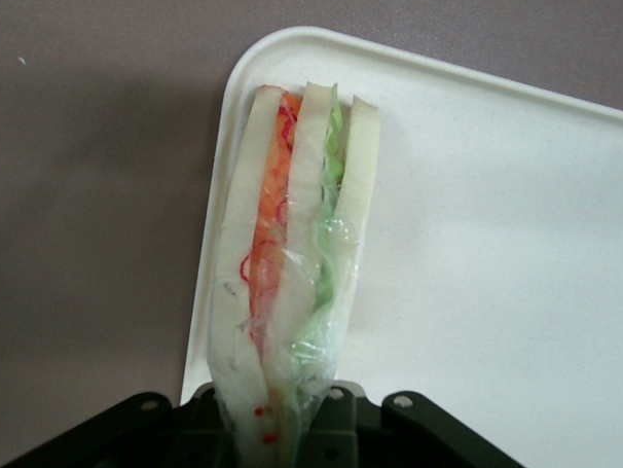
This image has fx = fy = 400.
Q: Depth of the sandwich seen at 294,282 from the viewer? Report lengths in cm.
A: 11 centimetres from the camera.
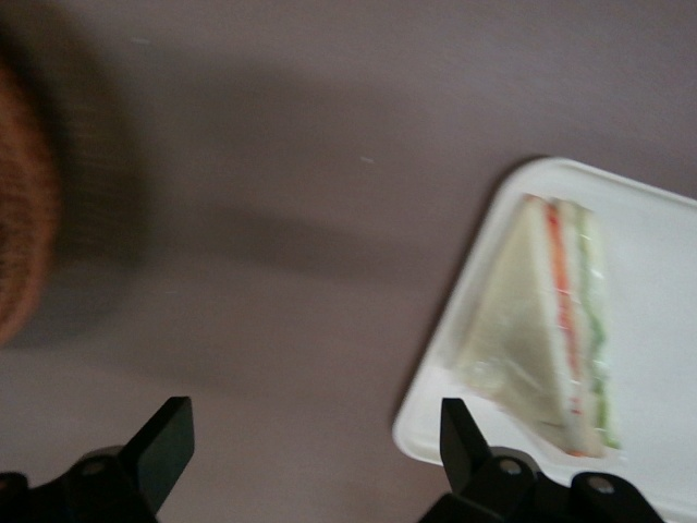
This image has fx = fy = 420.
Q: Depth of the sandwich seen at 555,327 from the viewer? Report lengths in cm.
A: 28 centimetres from the camera.
